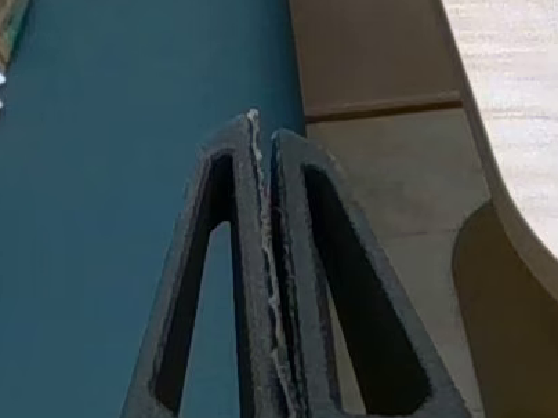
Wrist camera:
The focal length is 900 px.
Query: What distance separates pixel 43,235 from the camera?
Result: around 84.2 cm
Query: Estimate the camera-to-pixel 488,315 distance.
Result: around 128.0 cm
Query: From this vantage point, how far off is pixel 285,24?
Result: around 113.3 cm
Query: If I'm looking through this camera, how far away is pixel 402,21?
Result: around 159.8 cm
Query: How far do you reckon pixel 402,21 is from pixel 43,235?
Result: around 94.2 cm
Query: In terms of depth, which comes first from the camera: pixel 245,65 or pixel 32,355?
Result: pixel 32,355
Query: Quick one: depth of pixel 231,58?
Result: around 103.5 cm
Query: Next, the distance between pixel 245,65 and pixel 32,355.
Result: around 43.7 cm
